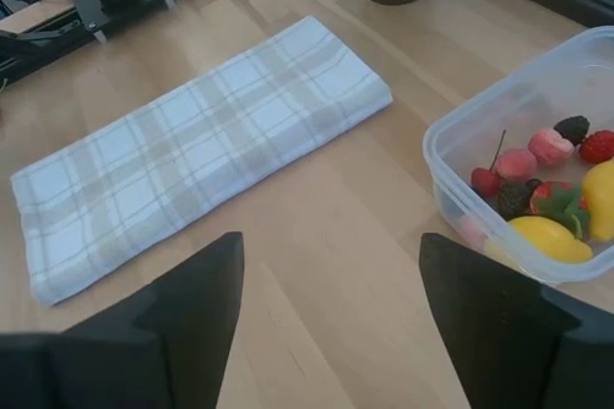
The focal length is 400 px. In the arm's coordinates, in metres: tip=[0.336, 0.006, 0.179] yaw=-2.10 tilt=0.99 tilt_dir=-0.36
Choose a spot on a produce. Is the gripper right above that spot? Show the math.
Produce: at (552, 150)
Where the gripper would land: (388, 376)
Error right in the image ≈ 0.145 m
Error up in the image ≈ 0.151 m
Image right, in the arm's axes = (cos(yaw), sin(yaw)) = (cos(-2.10), sin(-2.10)) = (-0.505, -0.863)
Image up, in the arm's axes = (-sin(yaw), cos(yaw)) = (0.863, -0.505)
Move = error right · image right + error up · image up = 0.145 · (-0.505, -0.863) + 0.151 · (0.863, -0.505) = (0.057, -0.201) m
Goal = tip + move = (0.336, 0.006) + (0.057, -0.201) = (0.393, -0.195) m
Length of the move = √(0.057² + (-0.201)²) = 0.209 m
Lined up (within 0.02 m)? 0.209 ≥ 0.02, so no
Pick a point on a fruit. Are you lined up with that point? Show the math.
Fruit: at (598, 150)
Where the gripper would land: (388, 376)
Error right in the image ≈ 0.176 m
Error up in the image ≈ 0.146 m
Image right, in the arm's axes = (cos(yaw), sin(yaw)) = (cos(-2.10), sin(-2.10)) = (-0.505, -0.863)
Image up, in the arm's axes = (-sin(yaw), cos(yaw)) = (0.863, -0.505)
Move = error right · image right + error up · image up = 0.176 · (-0.505, -0.863) + 0.146 · (0.863, -0.505) = (0.037, -0.226) m
Goal = tip + move = (0.336, 0.006) + (0.037, -0.226) = (0.373, -0.220) m
Length of the move = √(0.037² + (-0.226)²) = 0.229 m
Lined up (within 0.02 m)? 0.229 ≥ 0.02, so no
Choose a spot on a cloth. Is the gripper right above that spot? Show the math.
Cloth: at (113, 194)
Where the gripper would land: (388, 376)
Error right in the image ≈ -0.235 m
Error up in the image ≈ 0.160 m
Image right, in the arm's axes = (cos(yaw), sin(yaw)) = (cos(-2.10), sin(-2.10)) = (-0.505, -0.863)
Image up, in the arm's axes = (-sin(yaw), cos(yaw)) = (0.863, -0.505)
Move = error right · image right + error up · image up = -0.235 · (-0.505, -0.863) + 0.160 · (0.863, -0.505) = (0.257, 0.122) m
Goal = tip + move = (0.336, 0.006) + (0.257, 0.122) = (0.593, 0.128) m
Length of the move = √(0.257² + 0.122²) = 0.284 m
Lined up (within 0.02 m)? 0.284 ≥ 0.02, so no
